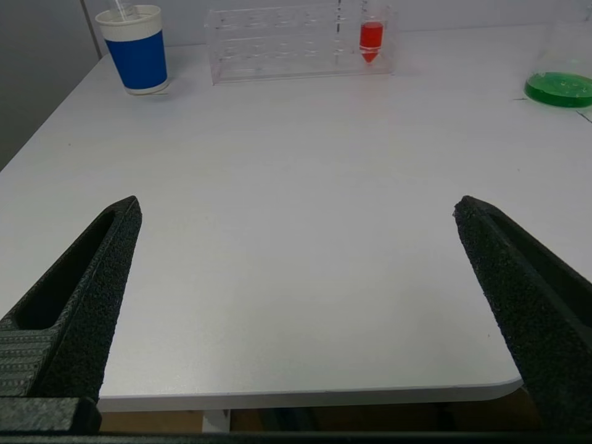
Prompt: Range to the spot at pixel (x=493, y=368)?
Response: 22.3 centimeters

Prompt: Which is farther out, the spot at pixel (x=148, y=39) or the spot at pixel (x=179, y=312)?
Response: the spot at pixel (x=148, y=39)

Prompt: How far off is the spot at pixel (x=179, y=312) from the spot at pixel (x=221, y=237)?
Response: 7.2 centimeters

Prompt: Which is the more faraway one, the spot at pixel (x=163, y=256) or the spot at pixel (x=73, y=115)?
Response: the spot at pixel (x=73, y=115)

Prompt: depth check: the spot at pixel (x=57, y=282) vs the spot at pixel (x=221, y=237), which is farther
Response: the spot at pixel (x=221, y=237)

